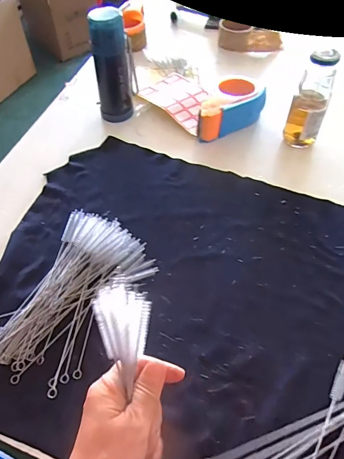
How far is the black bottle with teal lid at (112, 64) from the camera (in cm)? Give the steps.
Edge pixels: (104, 6), (121, 121)
Physical span ~ 23.6 cm
Span in pixels = sqrt((121 - 104)**2 + (121 - 6)**2) = 116 px
Focal length ~ 380 px
Distance = focal length * physical span / span in pixels = 380 * 23.6 / 116 = 77.3 cm
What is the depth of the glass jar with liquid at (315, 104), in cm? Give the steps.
Edge pixels: (329, 48), (294, 147)
Physical span ~ 18.6 cm
Span in pixels = sqrt((329 - 294)**2 + (147 - 48)**2) = 105 px
Distance = focal length * physical span / span in pixels = 380 * 18.6 / 105 = 67.3 cm
